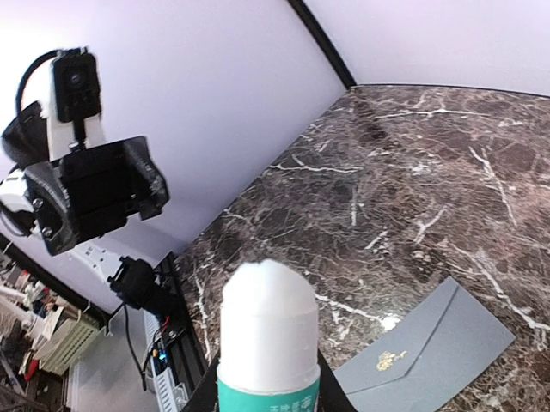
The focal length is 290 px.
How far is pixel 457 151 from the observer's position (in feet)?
1.294

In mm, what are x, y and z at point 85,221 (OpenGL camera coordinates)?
(-139, -11, -197)

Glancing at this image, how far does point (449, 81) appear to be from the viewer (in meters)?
0.524

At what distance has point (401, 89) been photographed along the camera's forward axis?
0.613m

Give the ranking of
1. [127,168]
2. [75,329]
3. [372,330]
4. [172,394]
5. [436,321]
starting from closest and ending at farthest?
[127,168], [436,321], [372,330], [172,394], [75,329]

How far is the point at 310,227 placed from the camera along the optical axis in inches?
19.64

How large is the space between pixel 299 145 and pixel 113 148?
573 mm

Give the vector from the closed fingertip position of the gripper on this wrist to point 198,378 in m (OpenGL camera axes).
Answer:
(-0.019, 0.005, 0.024)

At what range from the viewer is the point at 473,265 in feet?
0.900

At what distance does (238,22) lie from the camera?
2.155 ft

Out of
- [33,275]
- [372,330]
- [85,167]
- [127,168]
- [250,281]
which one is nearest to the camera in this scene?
[250,281]

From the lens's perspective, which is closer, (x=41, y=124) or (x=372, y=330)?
(x=41, y=124)

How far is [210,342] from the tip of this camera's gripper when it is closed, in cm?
40.7

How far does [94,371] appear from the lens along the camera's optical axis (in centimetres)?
59.9

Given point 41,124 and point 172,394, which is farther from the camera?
point 172,394

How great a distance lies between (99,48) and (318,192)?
59.1 cm

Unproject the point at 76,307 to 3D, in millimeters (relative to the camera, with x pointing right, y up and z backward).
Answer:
(-540, -287, -685)

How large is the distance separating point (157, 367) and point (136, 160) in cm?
45.9

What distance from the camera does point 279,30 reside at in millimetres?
708

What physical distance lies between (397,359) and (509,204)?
23.4 cm

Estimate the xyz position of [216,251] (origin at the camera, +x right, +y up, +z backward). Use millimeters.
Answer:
(-112, -97, -637)

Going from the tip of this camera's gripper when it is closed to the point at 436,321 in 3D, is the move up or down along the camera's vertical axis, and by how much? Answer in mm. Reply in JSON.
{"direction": "down", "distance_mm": 70}

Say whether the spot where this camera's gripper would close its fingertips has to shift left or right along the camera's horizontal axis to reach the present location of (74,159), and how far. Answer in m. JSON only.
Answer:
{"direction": "left", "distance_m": 0.143}

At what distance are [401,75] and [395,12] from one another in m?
0.176

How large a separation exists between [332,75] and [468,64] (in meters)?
0.434

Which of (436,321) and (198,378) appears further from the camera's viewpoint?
(436,321)

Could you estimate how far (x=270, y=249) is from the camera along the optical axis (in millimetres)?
526
